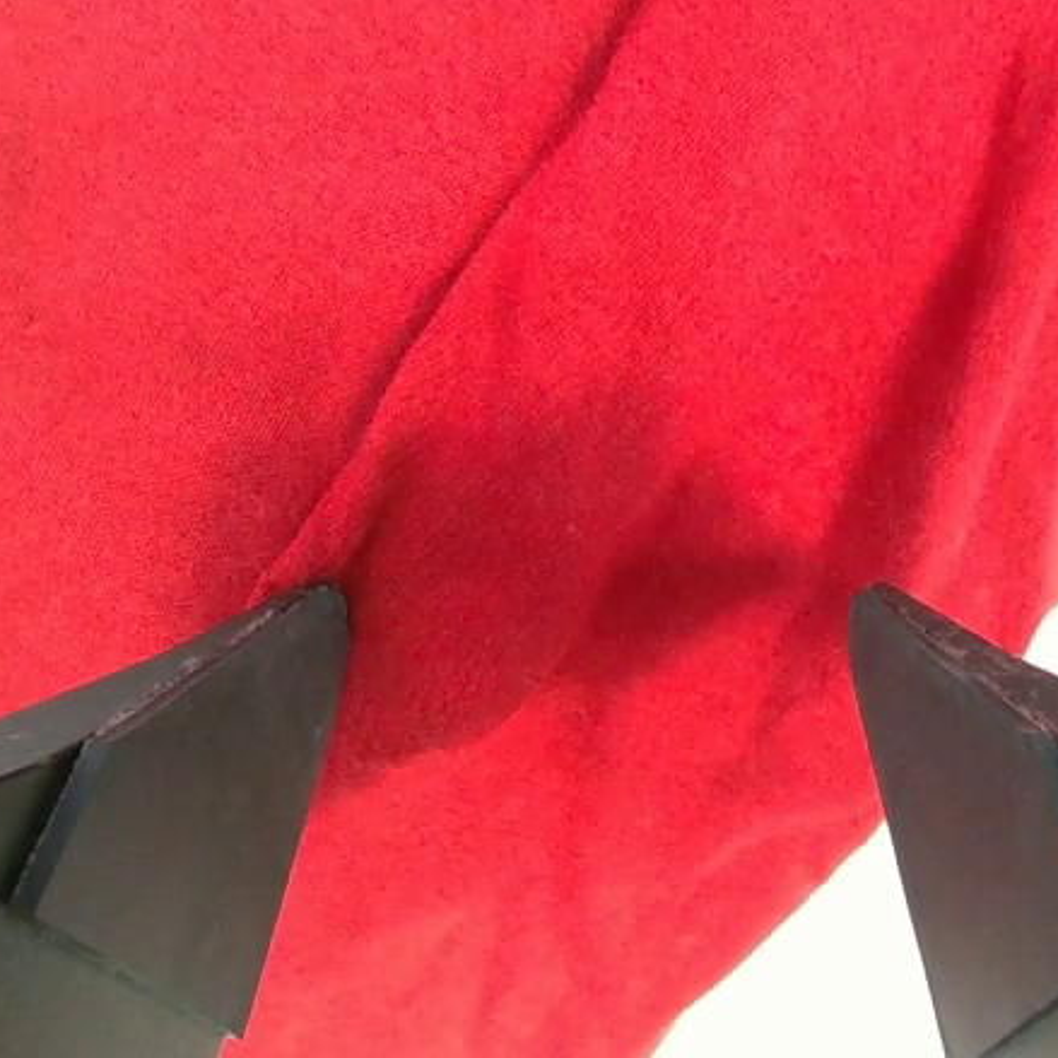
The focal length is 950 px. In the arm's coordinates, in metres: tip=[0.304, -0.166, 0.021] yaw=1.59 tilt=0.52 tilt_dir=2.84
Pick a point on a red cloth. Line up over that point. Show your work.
Red cloth: at (603, 285)
Where the gripper would land: (586, 595)
Error right in the image ≈ 0.004 m
Error up in the image ≈ 0.049 m
Image right, in the arm's axes = (cos(yaw), sin(yaw)) = (cos(1.59), sin(1.59)) = (-0.019, 1.000)
Image up, in the arm's axes = (-sin(yaw), cos(yaw)) = (-1.000, -0.019)
Move = error right × image right + error up × image up = 0.004 × (-0.019, 1.000) + 0.049 × (-1.000, -0.019) = (-0.049, 0.003) m
Target = tip + move = (0.304, -0.166) + (-0.049, 0.003) = (0.255, -0.163) m
Length of the move = √((-0.049)² + 0.003²) = 0.049 m
Already lined up (within 0.02 m)? 0.049 ≥ 0.02, so no
